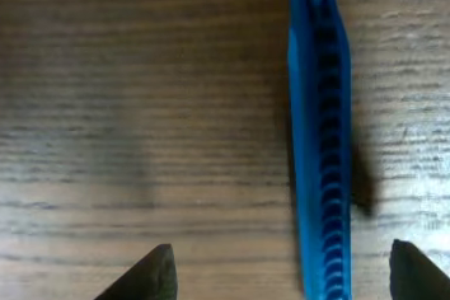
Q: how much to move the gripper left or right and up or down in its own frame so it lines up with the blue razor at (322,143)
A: It's 1.1 centimetres to the right and 2.7 centimetres up in the gripper's frame.
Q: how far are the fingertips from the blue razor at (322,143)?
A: I estimate 3.1 centimetres.
